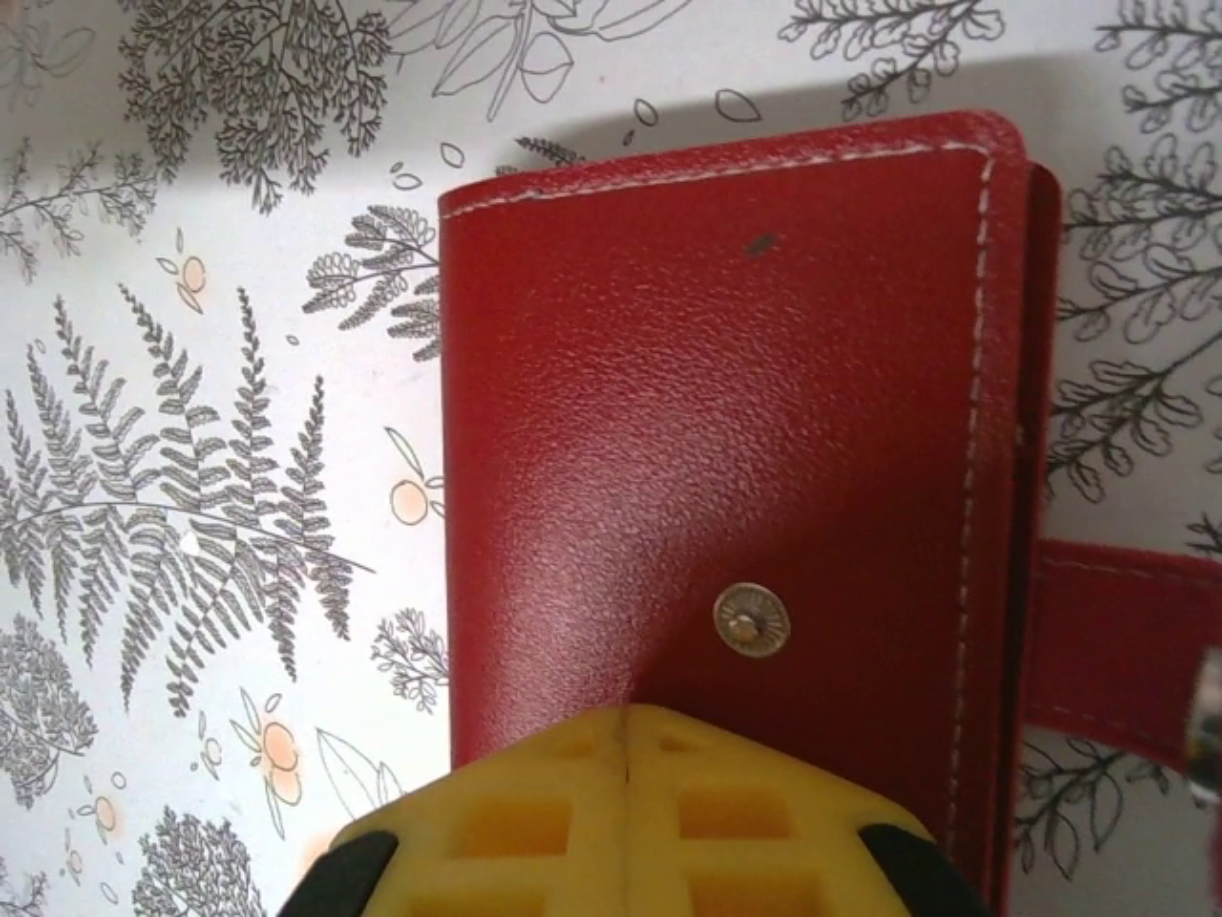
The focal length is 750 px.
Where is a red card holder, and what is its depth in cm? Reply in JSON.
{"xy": [753, 362], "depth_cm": 7.9}
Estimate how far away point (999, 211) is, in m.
0.067
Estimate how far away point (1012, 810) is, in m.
0.080
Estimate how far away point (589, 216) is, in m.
0.085
